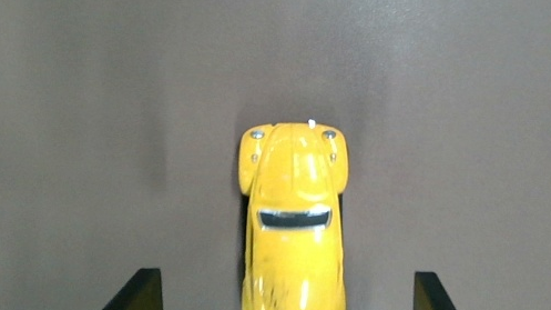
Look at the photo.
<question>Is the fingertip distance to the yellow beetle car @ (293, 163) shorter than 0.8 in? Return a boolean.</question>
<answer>false</answer>
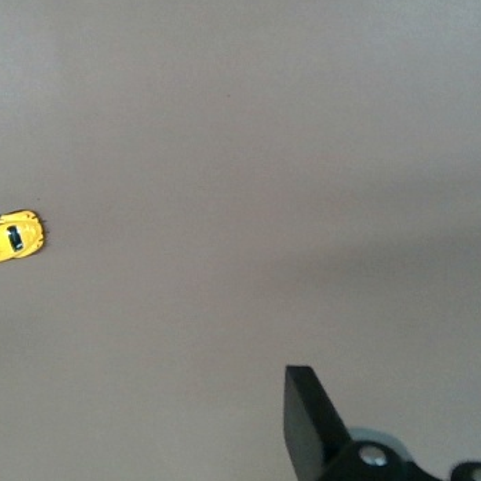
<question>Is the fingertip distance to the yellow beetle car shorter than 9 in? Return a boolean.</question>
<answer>false</answer>
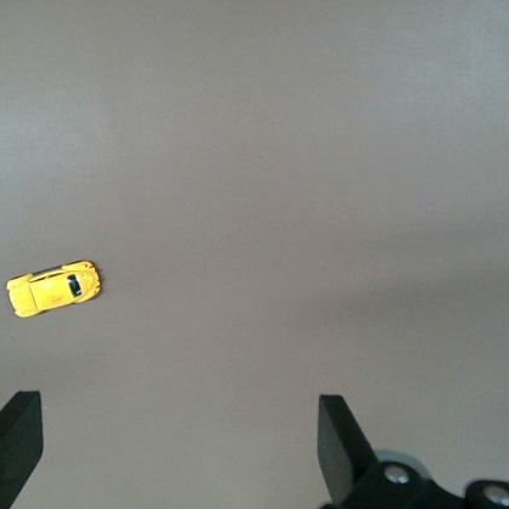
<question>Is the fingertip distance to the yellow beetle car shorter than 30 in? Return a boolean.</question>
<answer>true</answer>
